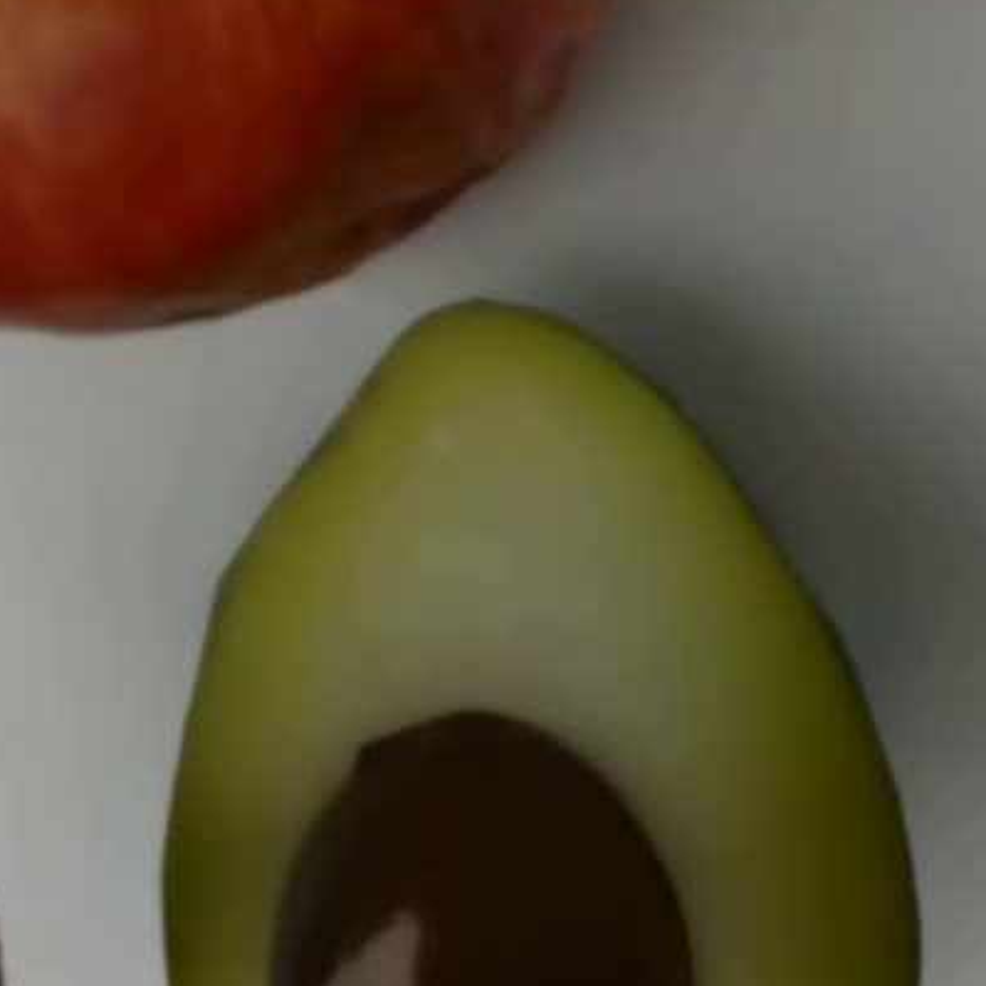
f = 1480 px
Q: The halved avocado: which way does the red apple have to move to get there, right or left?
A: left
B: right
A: B: right
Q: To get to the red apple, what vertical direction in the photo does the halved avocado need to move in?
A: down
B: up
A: B: up
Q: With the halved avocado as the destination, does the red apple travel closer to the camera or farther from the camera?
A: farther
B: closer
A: A: farther
